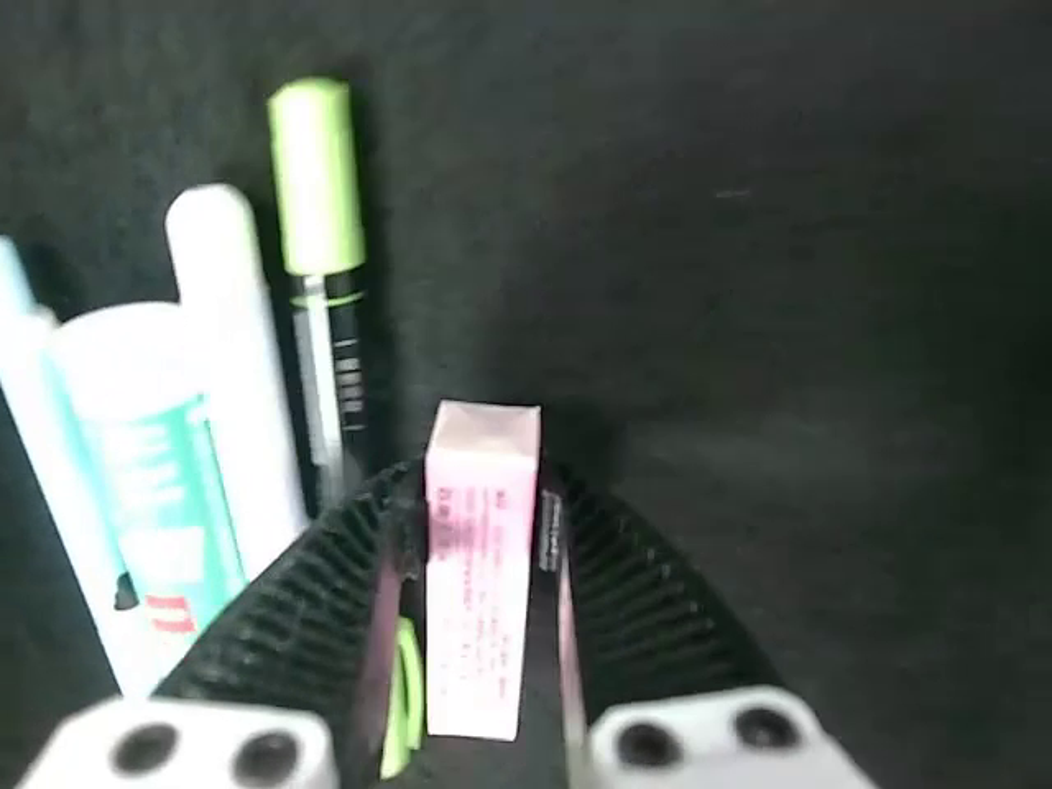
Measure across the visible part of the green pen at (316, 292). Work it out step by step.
Real size ~ 1.1 cm
Opposite edges: (292, 295), (361, 288)
Size in the image = sqrt((361 - 292)**2 + (295 - 288)**2) = 69 px
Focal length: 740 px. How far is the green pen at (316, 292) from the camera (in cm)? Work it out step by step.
Distance = focal length * real size / size in the image = 740 * 1.1 / 69 = 11.8 cm
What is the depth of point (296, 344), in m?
0.128
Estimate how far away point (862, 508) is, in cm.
14.1
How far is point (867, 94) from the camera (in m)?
0.110
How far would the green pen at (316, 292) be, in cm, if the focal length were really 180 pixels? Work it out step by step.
Distance = focal length * real size / size in the image = 180 * 1.1 / 69 = 2.9 cm
